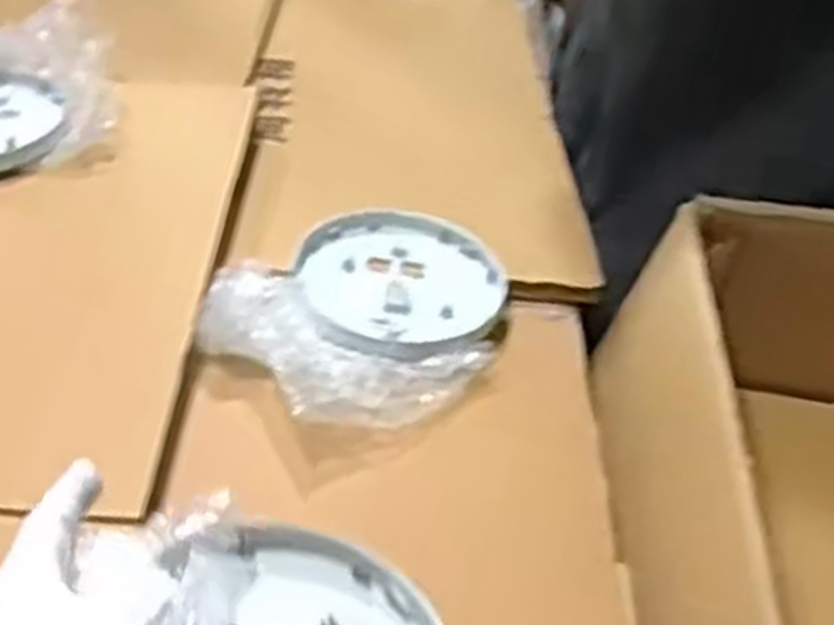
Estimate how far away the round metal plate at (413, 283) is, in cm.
79.2
